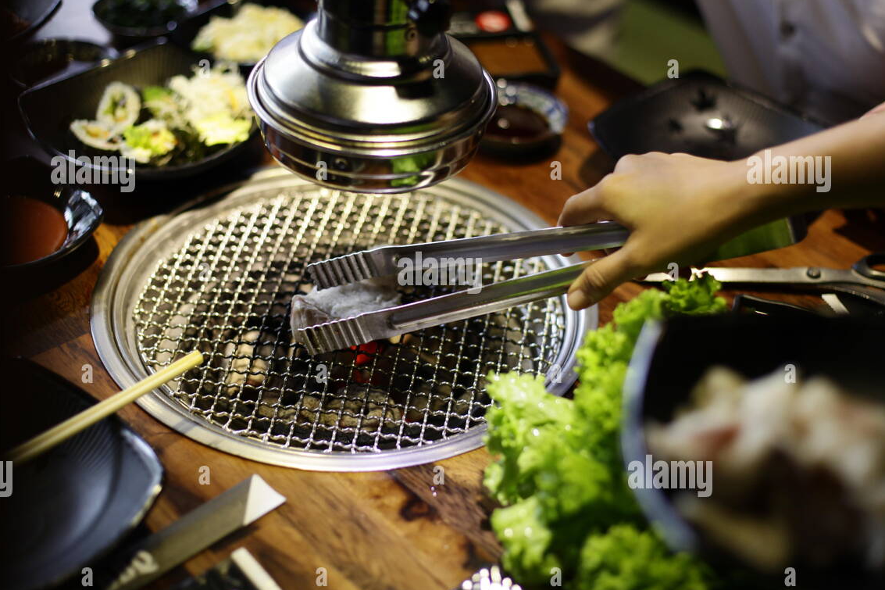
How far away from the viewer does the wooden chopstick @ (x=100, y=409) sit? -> 57.3 cm
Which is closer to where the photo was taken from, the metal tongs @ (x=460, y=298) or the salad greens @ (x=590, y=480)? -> the salad greens
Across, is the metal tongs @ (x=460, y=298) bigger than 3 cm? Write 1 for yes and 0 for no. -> 1
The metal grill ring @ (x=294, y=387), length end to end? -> 32.3 cm
